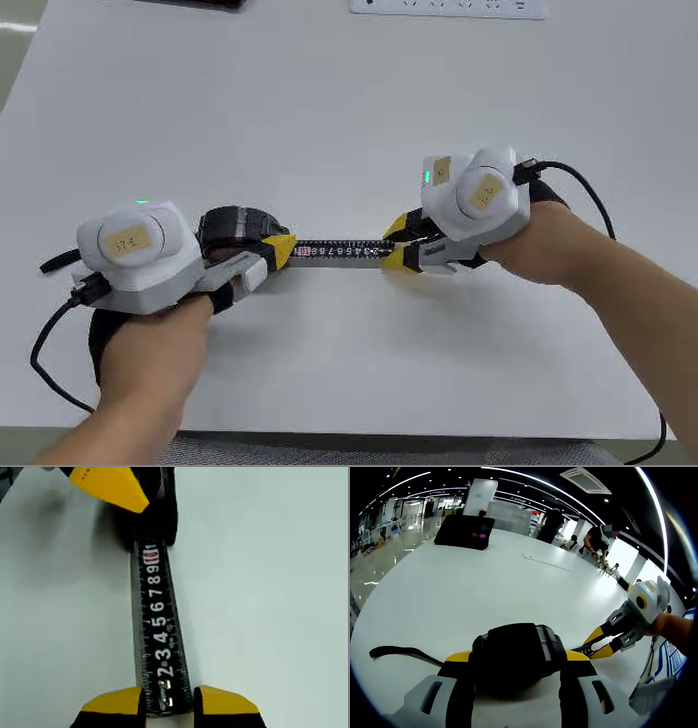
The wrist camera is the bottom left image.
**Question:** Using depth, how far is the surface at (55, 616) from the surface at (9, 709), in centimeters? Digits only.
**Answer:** 7.1

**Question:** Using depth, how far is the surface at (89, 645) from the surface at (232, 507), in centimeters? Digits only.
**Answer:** 16.3

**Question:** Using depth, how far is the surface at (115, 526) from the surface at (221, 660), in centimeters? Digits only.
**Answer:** 13.9

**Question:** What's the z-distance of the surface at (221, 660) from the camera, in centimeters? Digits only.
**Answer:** 14.4

